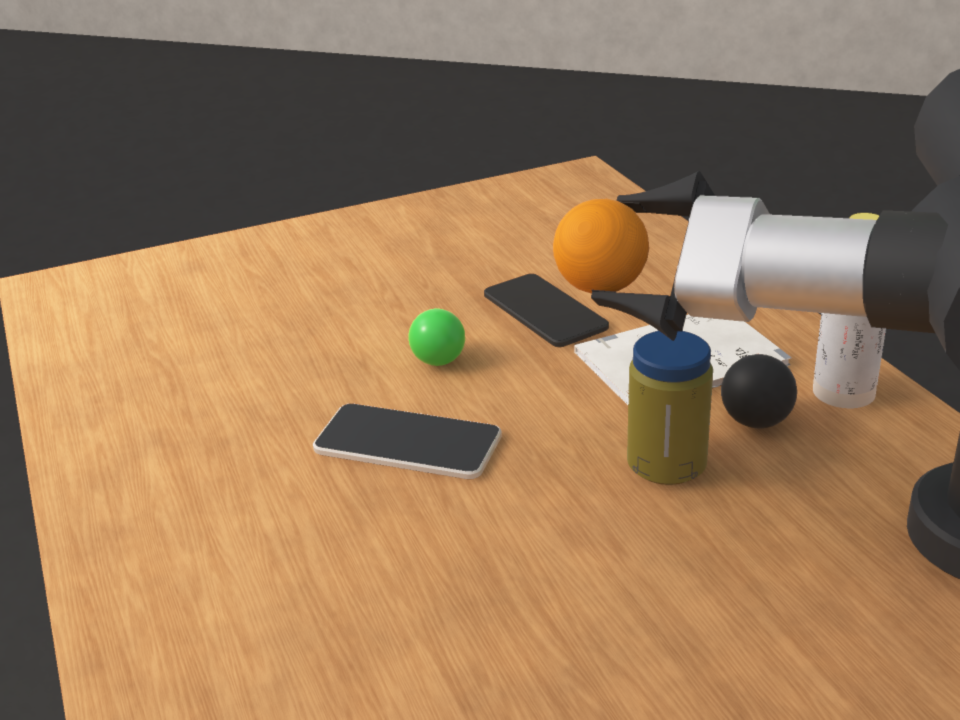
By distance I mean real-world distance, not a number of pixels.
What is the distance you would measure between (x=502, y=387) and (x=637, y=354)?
8.51 inches

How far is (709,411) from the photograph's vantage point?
0.99 m

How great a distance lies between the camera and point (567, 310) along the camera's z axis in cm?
126.0

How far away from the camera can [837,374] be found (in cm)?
108.2

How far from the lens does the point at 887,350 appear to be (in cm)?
246.7

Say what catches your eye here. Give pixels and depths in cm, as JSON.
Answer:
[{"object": "ball", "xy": [436, 337], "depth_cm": 115.6}]

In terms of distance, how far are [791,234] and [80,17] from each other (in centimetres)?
459.7

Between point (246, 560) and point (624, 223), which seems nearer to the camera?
point (624, 223)

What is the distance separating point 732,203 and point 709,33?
3.34 meters

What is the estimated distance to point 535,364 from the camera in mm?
1186

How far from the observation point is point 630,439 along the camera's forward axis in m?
1.01

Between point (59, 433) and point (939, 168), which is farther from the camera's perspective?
point (59, 433)

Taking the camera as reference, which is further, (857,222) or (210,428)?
(210,428)

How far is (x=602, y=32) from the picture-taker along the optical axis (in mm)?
4027

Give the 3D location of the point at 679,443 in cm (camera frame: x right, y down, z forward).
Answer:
(16.4, 6.9, 98.0)

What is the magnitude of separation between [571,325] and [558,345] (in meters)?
0.04

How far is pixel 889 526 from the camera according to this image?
37.44 inches

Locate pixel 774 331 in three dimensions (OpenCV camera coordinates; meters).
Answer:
(0.302, -0.029, 1.220)
